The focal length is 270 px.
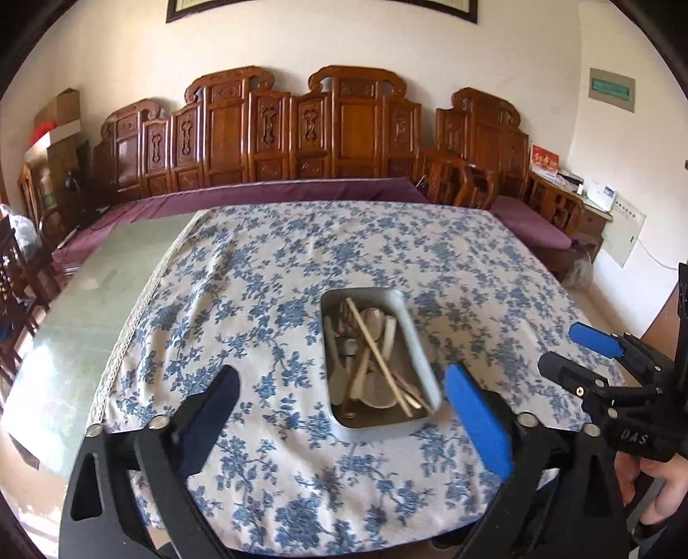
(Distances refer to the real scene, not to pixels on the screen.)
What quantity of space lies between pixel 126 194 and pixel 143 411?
1635 mm

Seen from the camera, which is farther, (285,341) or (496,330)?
(496,330)

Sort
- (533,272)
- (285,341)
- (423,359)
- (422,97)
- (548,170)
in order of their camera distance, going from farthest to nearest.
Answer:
(548,170) → (422,97) → (533,272) → (285,341) → (423,359)

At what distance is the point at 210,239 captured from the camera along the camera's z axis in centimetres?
59.0

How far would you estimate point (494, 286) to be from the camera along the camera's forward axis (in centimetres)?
50.3

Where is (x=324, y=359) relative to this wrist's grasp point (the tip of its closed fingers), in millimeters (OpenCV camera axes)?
(-22, 42, 168)

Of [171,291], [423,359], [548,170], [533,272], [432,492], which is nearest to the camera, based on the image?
[432,492]

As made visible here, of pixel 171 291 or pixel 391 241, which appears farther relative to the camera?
pixel 391 241

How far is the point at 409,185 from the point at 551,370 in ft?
4.218

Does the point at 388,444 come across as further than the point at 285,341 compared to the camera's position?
No

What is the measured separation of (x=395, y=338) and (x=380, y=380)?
94 mm

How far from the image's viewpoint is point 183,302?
424 millimetres

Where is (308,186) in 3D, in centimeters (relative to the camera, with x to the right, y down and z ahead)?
(-16.8, -50.9, 118.9)

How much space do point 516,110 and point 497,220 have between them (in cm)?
113.1

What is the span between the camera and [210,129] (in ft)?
3.635

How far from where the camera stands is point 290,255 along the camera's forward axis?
21.47 inches

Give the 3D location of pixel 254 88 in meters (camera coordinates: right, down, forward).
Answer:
(-0.473, -1.088, 1.038)

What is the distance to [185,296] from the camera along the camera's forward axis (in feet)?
1.437

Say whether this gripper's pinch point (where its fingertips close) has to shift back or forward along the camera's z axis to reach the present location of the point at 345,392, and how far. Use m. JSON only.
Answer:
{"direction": "forward", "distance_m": 0.171}

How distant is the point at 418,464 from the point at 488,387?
6.21 inches

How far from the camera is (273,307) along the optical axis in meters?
0.430

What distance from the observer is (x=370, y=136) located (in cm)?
122.5

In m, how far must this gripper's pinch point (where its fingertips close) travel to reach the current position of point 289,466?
0.203

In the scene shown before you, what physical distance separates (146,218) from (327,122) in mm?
1025

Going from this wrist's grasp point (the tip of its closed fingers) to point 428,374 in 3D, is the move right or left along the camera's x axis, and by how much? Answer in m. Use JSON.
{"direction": "right", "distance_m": 0.100}

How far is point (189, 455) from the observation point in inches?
2.57

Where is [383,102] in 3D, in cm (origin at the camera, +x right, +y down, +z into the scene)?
(21.1, -100.8, 112.9)
